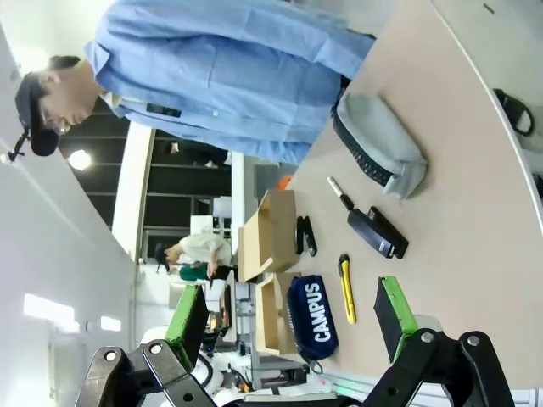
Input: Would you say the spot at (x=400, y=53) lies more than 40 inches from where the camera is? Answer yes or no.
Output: No
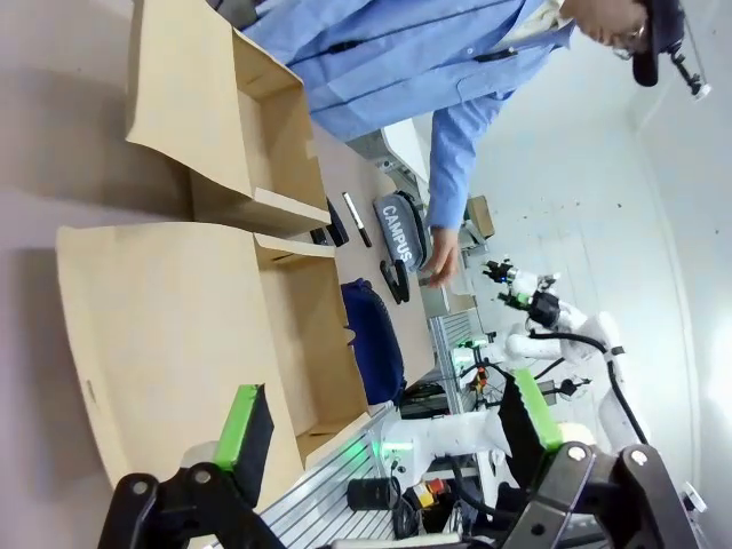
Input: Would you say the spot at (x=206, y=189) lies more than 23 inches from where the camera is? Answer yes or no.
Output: No
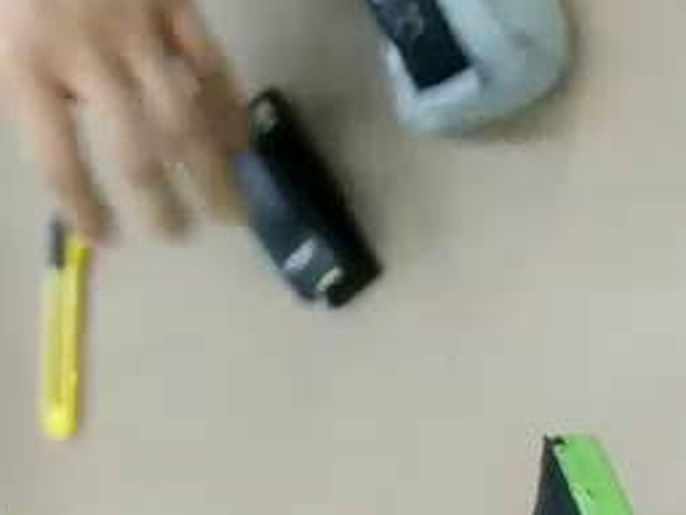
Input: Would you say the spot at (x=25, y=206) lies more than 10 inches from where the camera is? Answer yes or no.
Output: Yes
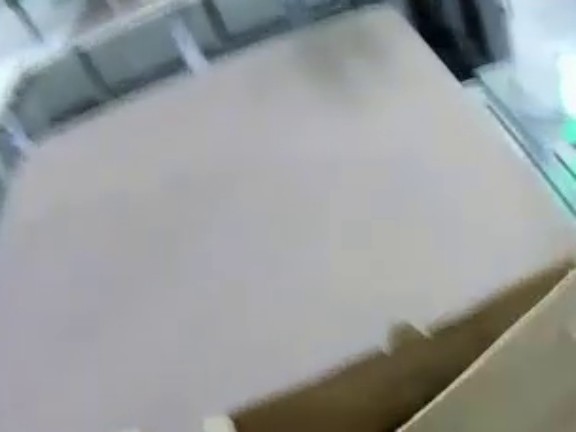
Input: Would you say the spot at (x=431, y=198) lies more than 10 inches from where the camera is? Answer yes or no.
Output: Yes
